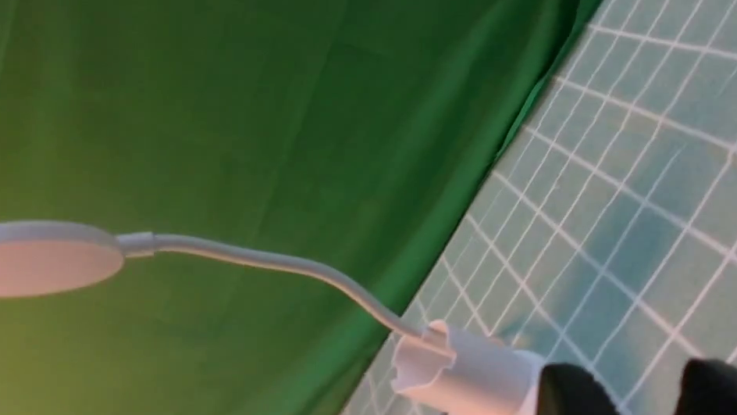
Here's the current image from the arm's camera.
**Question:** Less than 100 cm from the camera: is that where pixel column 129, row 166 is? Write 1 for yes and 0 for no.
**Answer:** 1

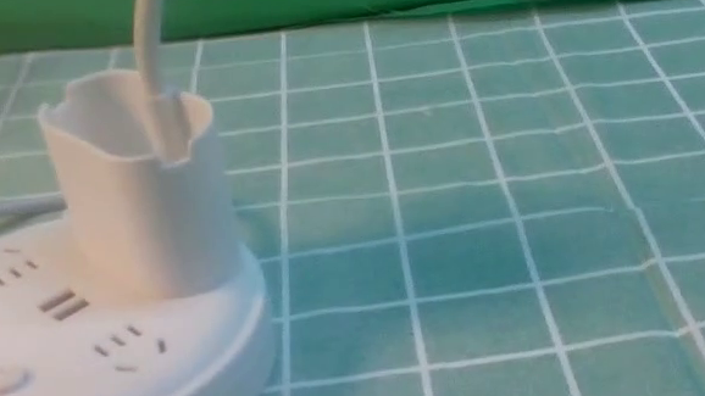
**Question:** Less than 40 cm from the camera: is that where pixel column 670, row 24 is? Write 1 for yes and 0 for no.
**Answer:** 0

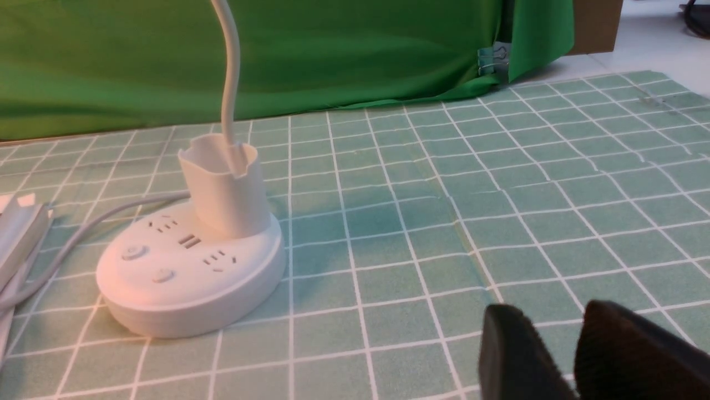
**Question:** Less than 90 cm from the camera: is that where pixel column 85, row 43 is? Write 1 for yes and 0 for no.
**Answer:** 1

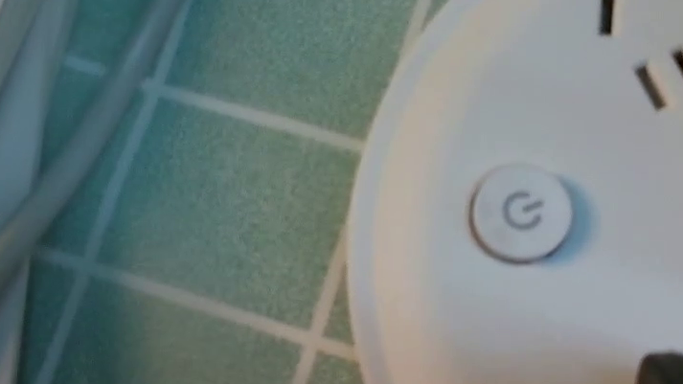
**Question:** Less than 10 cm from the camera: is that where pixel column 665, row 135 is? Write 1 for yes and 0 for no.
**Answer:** 0

